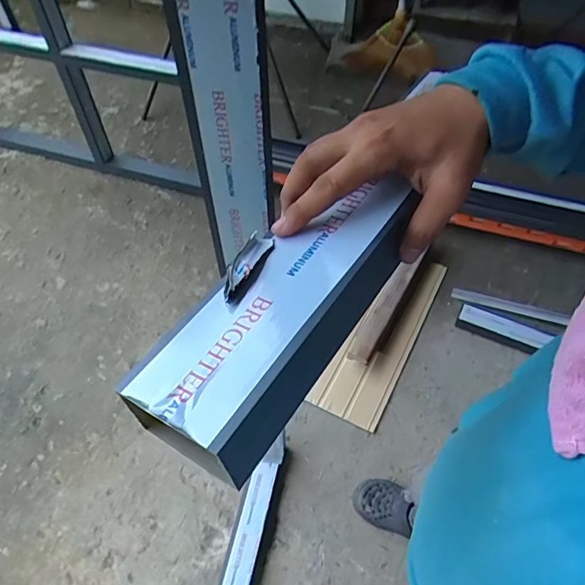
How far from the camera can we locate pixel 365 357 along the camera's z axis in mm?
1461

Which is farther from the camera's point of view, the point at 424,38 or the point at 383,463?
the point at 424,38

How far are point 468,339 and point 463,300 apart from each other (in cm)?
15.4

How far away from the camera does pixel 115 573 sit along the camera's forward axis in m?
1.239

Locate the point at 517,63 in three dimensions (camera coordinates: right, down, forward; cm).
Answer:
(14.7, -15.0, 31.7)

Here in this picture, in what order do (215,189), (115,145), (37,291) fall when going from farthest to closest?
(115,145), (37,291), (215,189)

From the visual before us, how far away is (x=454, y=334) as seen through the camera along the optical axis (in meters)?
1.592

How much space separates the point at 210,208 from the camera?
575 mm

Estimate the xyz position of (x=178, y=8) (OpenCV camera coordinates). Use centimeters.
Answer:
(-9.2, -23.0, 39.2)

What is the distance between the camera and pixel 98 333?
168.5cm

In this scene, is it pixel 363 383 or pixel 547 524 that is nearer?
pixel 547 524

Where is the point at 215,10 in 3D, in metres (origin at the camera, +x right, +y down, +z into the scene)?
(-0.062, -0.227, 0.390)

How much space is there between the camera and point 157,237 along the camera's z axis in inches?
74.59

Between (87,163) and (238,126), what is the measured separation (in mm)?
1976

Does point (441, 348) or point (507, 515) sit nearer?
point (507, 515)

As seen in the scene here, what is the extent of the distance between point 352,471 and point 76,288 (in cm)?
117.2

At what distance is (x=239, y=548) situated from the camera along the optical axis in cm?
123.0

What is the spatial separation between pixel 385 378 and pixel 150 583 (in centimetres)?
85.3

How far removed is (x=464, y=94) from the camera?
317mm

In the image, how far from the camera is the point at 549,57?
1.057 ft

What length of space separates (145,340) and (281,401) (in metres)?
1.441

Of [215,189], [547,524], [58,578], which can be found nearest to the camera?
[547,524]

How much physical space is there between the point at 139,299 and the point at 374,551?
3.601 feet
